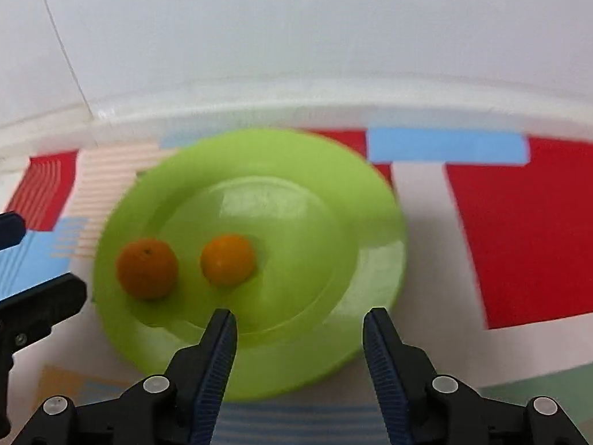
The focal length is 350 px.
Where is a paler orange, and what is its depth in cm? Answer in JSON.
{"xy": [227, 259], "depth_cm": 20.7}
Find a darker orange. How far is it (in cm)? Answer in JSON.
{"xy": [147, 268], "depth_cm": 19.9}
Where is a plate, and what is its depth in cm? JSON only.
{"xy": [369, 195], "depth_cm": 24.7}
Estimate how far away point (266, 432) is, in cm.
16.9
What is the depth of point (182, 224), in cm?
25.8
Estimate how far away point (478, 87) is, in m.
0.271
